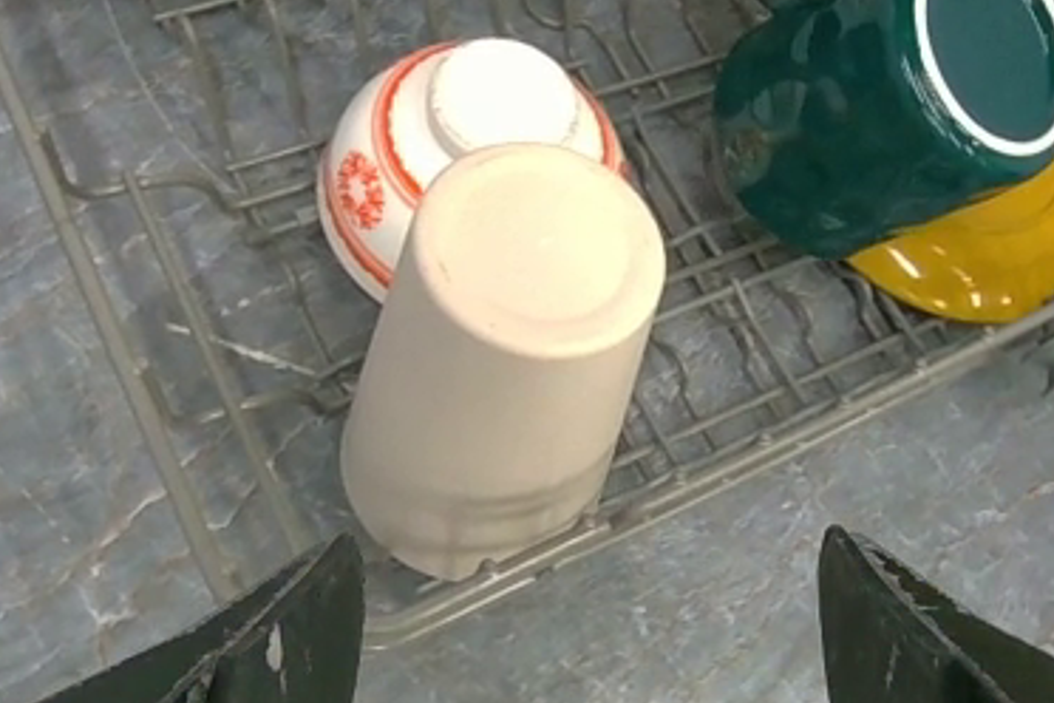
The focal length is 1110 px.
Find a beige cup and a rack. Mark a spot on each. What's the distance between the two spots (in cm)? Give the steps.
Beige cup: at (525, 290), depth ~ 25.3 cm
Rack: at (179, 21), depth ~ 41.5 cm
Gap in the image plane ~ 18.6 cm
Depth gap = 41.5 - 25.3 = 16.2 cm
Distance = sqrt(gap in the image plane**2 + depth gap**2) = sqrt(18.6**2 + 16.2**2) = 24.7 cm
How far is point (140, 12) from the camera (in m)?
0.420
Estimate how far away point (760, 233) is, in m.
0.451
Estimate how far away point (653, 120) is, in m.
0.457
